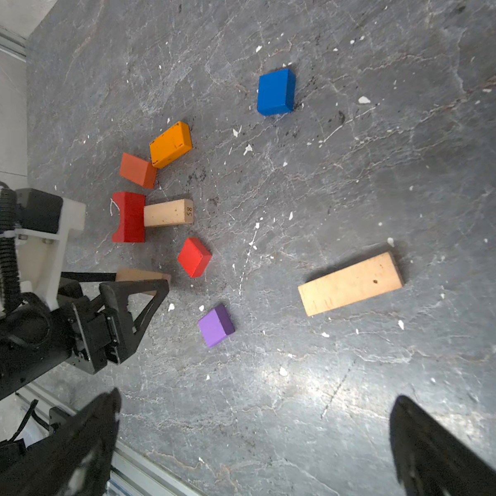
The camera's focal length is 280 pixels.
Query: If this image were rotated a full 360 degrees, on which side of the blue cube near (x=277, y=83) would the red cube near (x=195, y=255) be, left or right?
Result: left
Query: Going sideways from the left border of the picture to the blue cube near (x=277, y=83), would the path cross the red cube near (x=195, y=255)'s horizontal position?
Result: yes
